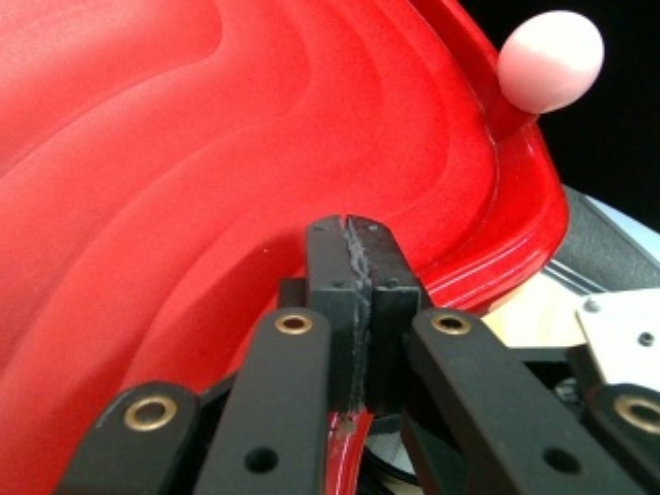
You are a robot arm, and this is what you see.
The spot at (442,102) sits 7 inches from the camera.
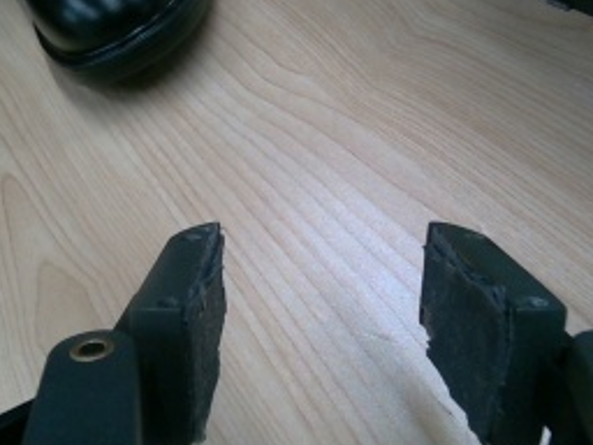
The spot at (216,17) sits 10 inches from the camera.
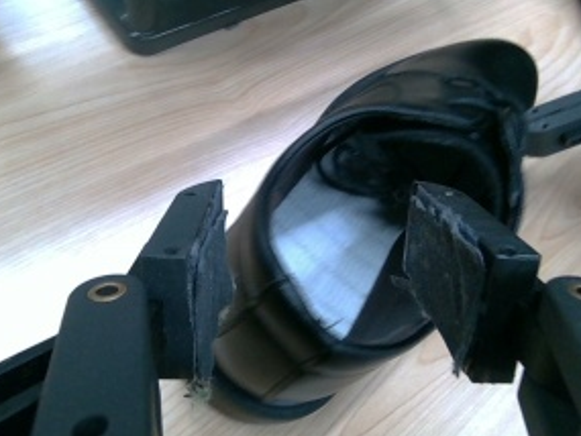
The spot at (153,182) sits 9 inches from the camera.
